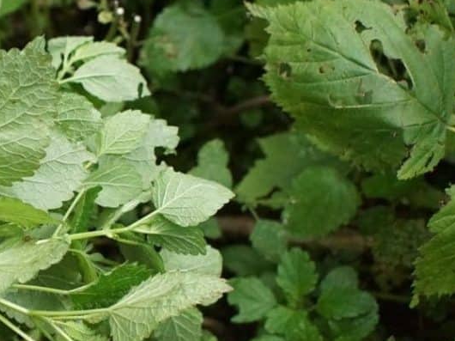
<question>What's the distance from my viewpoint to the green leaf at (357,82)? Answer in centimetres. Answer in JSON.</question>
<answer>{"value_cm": 62.0}</answer>
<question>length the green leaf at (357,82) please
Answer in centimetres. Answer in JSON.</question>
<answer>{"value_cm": 11.0}</answer>
